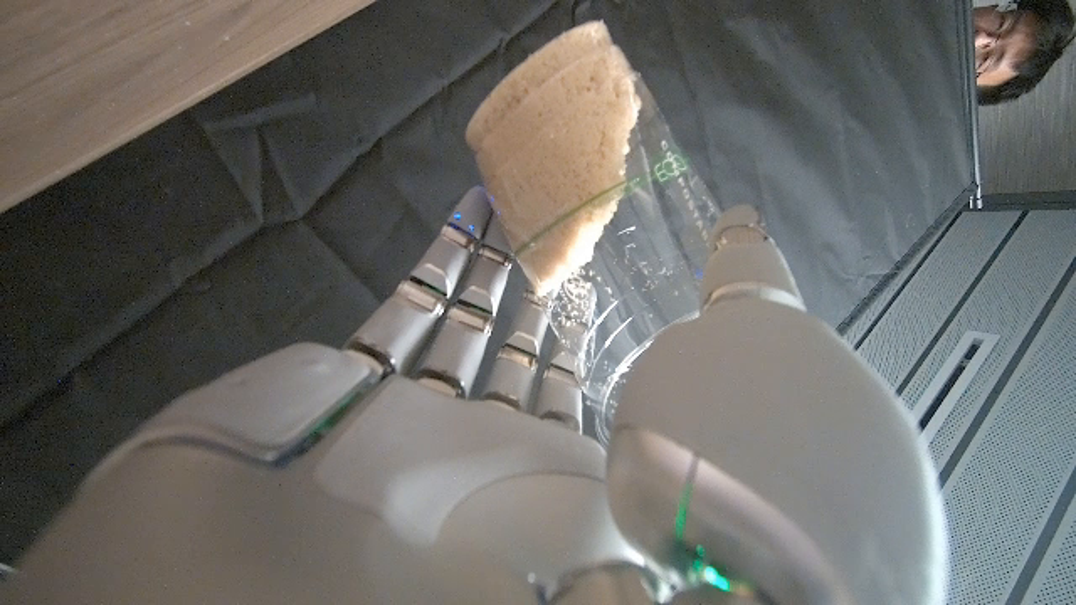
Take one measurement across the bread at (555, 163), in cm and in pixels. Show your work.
Physical span ≈ 4.3 cm
Edges: (492, 195), (633, 125)
Apparent span = √((633 − 492)² + (195 − 125)²) = 157 px
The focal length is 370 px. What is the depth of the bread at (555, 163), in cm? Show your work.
Depth = focal length × physical span ÷ apparent span = 370 × 4.3 ÷ 157 = 10.1 cm
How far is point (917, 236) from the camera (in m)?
0.887
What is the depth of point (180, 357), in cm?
37.1
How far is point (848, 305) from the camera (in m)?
0.836
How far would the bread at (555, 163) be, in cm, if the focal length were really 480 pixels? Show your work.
Depth = focal length × physical span ÷ apparent span = 480 × 4.3 ÷ 157 = 13.1 cm
